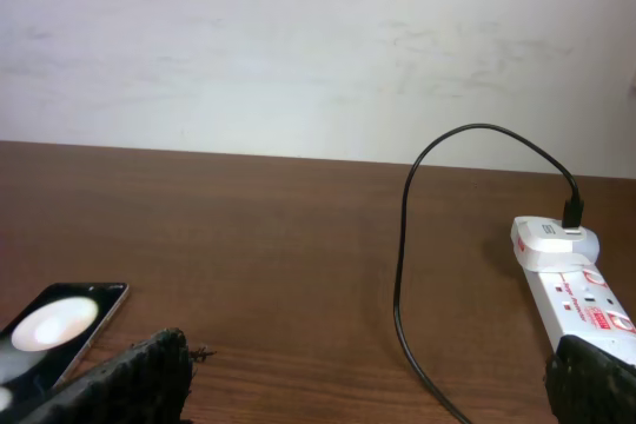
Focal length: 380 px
The phone is located 13in from the end effector's fingertips.
